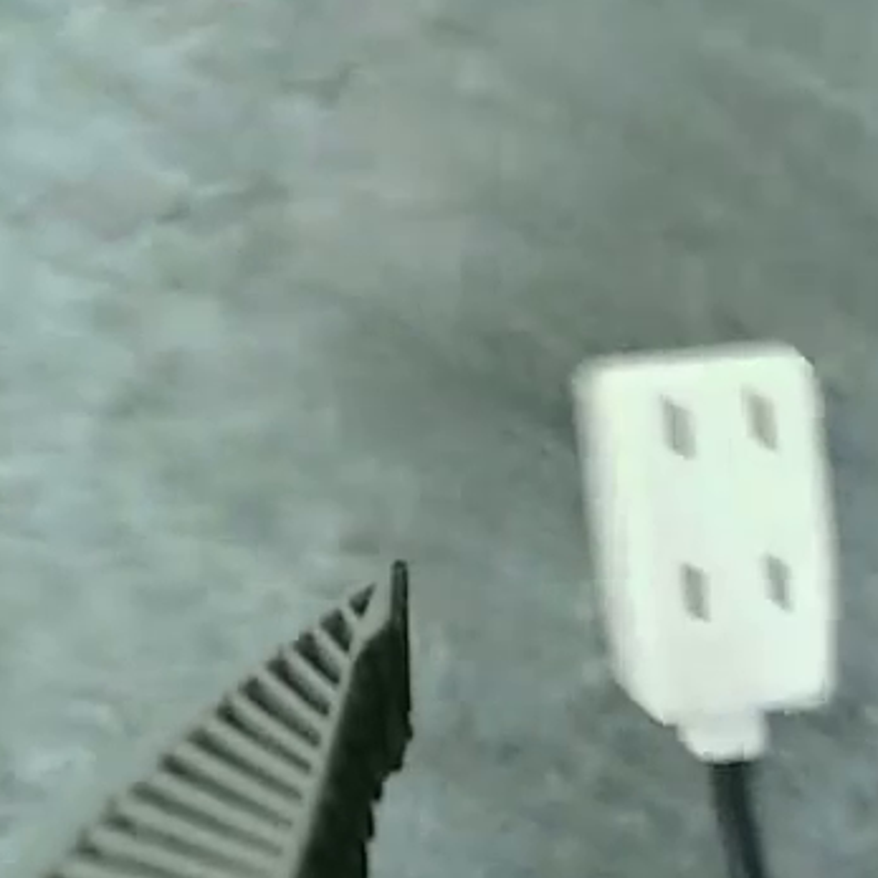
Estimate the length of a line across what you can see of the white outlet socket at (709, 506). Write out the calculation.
Actual size: about 5.8 cm
Edges: (691, 350), (740, 757)
Size in pixels = sqrt((740 - 691)^2 + (757 - 350)^2) = 410 px
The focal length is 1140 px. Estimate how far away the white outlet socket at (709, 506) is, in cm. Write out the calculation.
Distance from the camera = focal length * actual size / size in pixels = 1140 * 5.8 / 410 = 16.1 cm
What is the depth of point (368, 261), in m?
0.166
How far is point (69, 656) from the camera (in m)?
0.164
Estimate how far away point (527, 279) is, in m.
0.169
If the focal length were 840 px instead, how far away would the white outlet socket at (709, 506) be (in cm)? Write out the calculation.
Distance from the camera = focal length * actual size / size in pixels = 840 * 5.8 / 410 = 11.9 cm
